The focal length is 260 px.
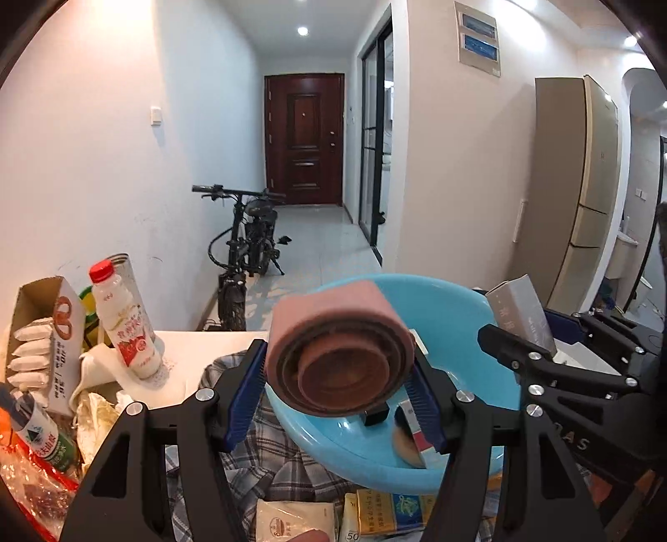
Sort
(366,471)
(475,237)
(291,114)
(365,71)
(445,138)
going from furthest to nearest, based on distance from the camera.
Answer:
1. (291,114)
2. (365,71)
3. (475,237)
4. (445,138)
5. (366,471)

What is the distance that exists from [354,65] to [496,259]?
277.2cm

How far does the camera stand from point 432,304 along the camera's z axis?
35.3 cm

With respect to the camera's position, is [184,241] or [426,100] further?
[184,241]

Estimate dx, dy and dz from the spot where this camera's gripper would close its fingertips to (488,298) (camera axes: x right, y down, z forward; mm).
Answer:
(97, -22, 6)

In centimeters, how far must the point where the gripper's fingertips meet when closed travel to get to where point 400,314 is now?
25.6

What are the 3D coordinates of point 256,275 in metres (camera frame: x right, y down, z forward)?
(-0.627, -0.021, 2.070)

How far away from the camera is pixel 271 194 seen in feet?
4.034

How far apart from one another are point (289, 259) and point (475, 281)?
1.604 meters

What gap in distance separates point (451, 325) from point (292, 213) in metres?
3.538

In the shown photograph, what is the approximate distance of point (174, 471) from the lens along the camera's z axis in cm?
16.1

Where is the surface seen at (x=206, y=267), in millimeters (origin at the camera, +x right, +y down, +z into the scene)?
(-855, -71, 1599)

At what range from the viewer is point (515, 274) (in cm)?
153.7

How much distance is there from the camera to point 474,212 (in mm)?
1402

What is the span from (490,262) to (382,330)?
1.879 meters

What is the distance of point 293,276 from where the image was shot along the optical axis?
81.40 inches

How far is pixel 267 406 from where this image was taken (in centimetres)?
28.4

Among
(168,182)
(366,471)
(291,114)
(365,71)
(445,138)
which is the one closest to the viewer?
(366,471)

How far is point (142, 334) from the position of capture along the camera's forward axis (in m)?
0.299

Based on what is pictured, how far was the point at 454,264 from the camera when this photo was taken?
1.581 meters

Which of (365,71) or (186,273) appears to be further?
(365,71)

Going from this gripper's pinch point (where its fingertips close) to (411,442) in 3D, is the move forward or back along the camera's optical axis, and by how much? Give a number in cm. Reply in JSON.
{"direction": "forward", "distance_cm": 9.1}

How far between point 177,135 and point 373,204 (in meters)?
1.868

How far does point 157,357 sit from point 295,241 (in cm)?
245.5

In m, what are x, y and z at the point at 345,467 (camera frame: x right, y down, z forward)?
(0.009, 0.121, 0.131)

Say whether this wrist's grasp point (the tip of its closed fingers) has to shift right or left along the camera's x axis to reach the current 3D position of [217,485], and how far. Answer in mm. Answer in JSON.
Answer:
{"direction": "left", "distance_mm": 25}

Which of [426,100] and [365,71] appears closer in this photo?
[426,100]
